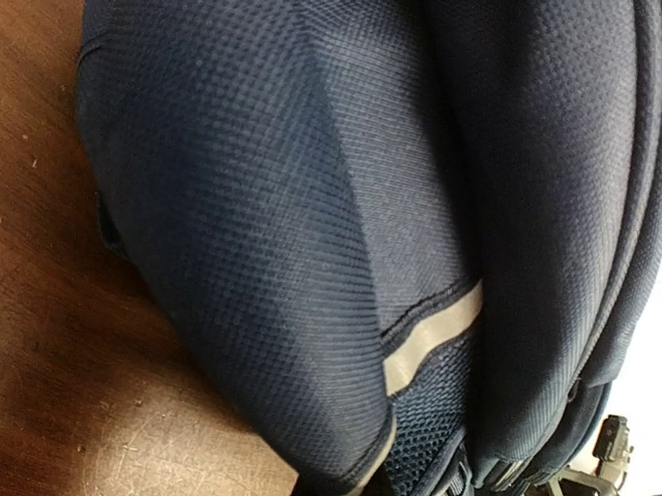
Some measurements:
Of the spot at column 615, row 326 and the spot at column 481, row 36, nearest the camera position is the spot at column 481, row 36.
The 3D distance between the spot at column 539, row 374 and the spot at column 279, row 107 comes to 9.2 cm.
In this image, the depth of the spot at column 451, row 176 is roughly 8.1 cm.
